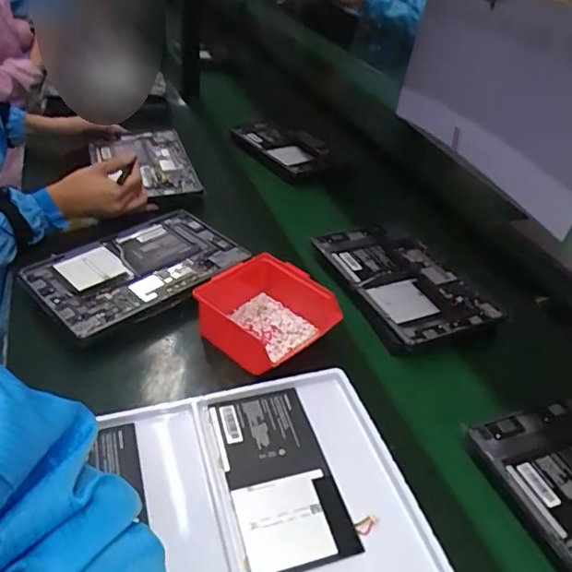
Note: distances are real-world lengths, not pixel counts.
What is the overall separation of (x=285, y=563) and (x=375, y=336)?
0.31m

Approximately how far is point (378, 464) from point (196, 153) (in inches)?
31.70

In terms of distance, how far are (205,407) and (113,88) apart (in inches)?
41.88

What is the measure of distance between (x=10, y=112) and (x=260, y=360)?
0.73 m

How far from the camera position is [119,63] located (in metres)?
1.29

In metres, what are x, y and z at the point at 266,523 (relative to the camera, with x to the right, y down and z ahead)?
(-0.016, 0.192, 0.428)

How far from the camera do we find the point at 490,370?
0.66m

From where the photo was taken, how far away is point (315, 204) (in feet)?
3.11

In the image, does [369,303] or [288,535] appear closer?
[288,535]

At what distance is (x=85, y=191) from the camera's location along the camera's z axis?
0.78 meters

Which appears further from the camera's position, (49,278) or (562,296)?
(562,296)

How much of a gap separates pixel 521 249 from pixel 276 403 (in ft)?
1.88

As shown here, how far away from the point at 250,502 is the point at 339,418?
120 mm

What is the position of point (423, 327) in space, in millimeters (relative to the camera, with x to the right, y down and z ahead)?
(168, 50, 648)

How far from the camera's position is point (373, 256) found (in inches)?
30.00

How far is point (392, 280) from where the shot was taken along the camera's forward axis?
0.72 m

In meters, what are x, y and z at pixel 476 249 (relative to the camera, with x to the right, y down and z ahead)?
(0.336, -0.064, 0.931)

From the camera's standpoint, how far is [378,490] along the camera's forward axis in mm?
455

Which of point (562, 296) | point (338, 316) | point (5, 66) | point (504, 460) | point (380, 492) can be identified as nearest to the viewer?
point (380, 492)

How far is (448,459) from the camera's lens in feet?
1.68

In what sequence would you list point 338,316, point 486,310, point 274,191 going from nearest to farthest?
point 338,316
point 486,310
point 274,191

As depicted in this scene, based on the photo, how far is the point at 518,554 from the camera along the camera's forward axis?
0.45m

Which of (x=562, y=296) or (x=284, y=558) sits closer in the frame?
(x=284, y=558)
